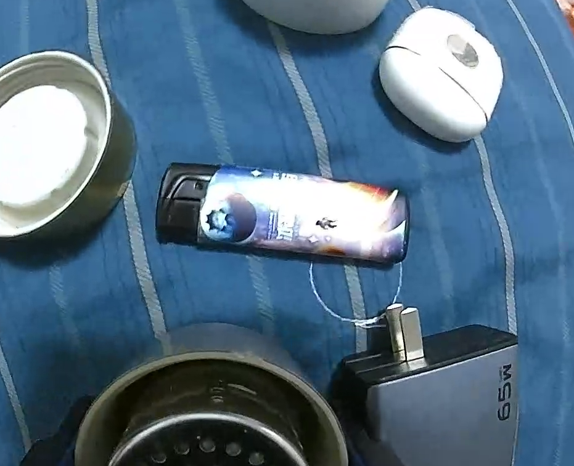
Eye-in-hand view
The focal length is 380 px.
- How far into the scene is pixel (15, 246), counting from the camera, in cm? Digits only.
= 11.4
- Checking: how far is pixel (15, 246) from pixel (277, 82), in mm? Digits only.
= 114
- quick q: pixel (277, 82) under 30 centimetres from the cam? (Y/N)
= Y.
